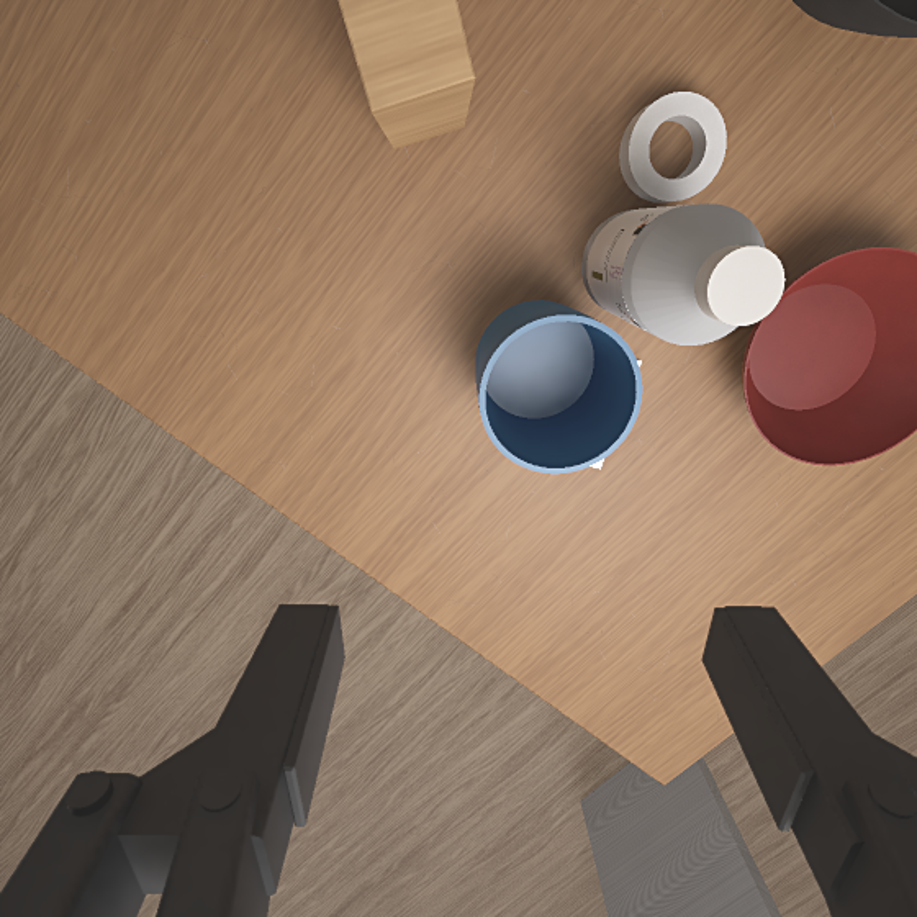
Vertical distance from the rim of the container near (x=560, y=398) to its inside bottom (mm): 84 millimeters
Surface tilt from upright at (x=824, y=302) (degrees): 90 deg
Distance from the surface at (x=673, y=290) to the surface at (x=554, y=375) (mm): 142 millimeters
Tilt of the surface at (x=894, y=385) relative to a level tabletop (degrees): 61 deg
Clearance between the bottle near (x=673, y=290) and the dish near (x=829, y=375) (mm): 38 millimeters
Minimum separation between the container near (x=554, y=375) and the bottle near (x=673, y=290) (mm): 10 millimeters
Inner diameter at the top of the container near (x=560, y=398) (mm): 79 millimeters
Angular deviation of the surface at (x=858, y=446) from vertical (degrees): 23 deg
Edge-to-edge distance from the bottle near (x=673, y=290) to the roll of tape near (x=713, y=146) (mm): 5 millimeters
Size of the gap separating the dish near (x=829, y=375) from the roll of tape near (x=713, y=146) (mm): 73 millimeters
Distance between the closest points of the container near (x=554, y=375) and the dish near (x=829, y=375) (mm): 73 millimeters
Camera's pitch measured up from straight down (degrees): 21 deg
